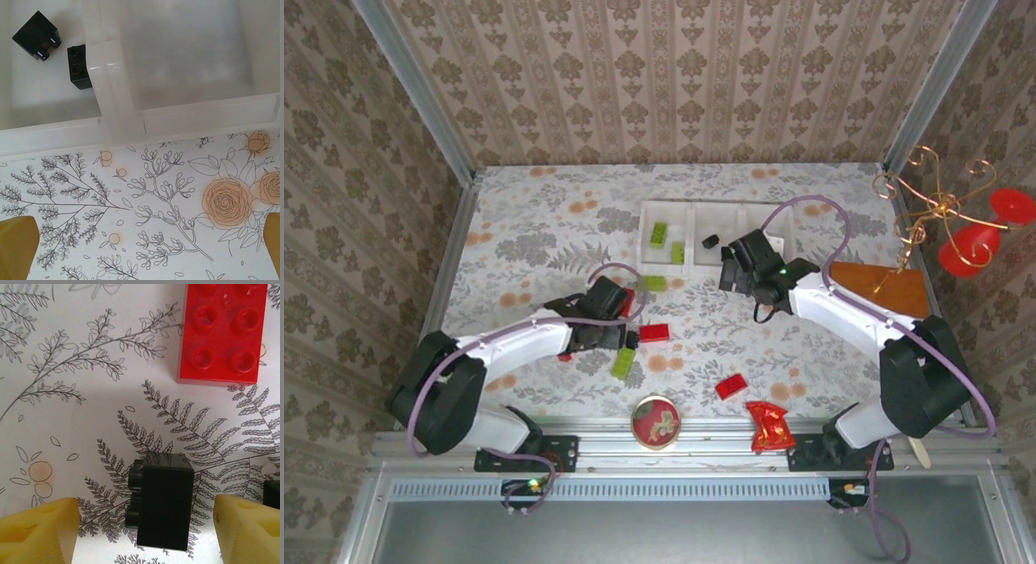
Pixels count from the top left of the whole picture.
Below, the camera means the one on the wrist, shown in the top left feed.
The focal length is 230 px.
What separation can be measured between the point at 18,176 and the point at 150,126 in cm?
13.4

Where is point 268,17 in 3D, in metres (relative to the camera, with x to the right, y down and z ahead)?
(0.089, -0.085, 0.152)

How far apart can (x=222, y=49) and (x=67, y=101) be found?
0.147 m

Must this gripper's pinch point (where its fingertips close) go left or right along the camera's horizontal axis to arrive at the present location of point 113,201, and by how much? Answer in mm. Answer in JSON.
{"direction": "left", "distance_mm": 27}

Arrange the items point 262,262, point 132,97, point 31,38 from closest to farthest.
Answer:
point 132,97
point 262,262
point 31,38

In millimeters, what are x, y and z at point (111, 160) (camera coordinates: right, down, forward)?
(-25, 17, 200)

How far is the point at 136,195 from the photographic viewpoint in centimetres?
19.2

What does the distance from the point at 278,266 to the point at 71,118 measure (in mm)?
181

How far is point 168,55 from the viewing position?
0.670ft

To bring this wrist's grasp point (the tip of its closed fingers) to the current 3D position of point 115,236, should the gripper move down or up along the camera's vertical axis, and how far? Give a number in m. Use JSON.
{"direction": "down", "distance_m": 0.045}

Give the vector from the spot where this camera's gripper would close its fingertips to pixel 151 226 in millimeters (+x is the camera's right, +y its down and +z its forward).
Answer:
(5, 35, 94)

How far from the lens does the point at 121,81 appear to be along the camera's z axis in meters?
0.133

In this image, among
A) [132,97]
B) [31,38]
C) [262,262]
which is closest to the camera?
[132,97]

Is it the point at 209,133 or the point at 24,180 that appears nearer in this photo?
the point at 209,133

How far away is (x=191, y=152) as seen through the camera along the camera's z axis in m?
0.191

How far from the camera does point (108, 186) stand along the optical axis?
197 millimetres

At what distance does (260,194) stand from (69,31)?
22.6 cm

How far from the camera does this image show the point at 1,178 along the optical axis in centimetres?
21.1

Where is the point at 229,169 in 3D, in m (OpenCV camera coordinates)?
(0.074, 0.024, 0.185)

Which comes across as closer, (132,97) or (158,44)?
(132,97)

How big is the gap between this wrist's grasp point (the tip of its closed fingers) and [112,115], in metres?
0.079

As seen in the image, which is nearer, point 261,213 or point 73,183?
point 261,213

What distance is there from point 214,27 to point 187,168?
0.130m

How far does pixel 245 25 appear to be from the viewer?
19.2cm

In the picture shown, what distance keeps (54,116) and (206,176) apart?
0.475 feet

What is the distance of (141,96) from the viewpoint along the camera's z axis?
0.201 meters

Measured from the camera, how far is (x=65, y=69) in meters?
0.215
